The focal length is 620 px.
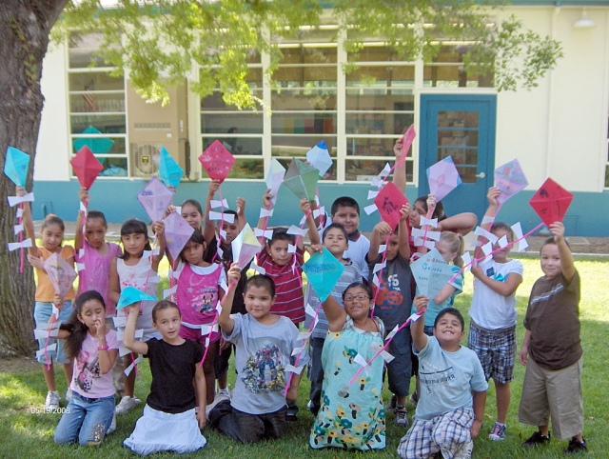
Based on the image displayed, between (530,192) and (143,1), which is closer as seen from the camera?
(143,1)

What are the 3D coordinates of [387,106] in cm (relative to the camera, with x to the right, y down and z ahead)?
(141, -209, 1045)

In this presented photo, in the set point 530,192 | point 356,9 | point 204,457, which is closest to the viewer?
point 204,457

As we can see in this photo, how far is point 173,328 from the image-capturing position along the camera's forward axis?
11.5 ft

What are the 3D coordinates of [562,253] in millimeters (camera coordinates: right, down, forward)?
(1352, 127, 3229)

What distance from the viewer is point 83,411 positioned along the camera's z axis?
3666 mm

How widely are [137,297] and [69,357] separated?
69cm

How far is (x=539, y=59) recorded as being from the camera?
6.28 meters

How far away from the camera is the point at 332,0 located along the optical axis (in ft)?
25.8

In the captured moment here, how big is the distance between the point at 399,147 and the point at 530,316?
4.50ft

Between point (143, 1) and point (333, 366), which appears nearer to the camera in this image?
point (333, 366)

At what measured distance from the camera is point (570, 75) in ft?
32.1

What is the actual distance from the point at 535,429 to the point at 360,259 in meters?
1.49

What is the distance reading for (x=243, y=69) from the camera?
727 cm

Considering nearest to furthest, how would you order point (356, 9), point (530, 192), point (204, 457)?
point (204, 457), point (356, 9), point (530, 192)

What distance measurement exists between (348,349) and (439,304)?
2.24 ft

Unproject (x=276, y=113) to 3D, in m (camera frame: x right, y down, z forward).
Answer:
(-0.49, -2.03, 10.82)

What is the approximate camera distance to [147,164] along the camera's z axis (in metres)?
11.1

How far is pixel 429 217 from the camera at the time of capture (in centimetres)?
358

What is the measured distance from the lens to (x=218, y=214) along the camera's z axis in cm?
394

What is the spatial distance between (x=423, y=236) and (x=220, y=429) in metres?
1.68

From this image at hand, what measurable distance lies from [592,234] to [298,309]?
25.2ft

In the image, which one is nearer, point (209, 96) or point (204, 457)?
point (204, 457)
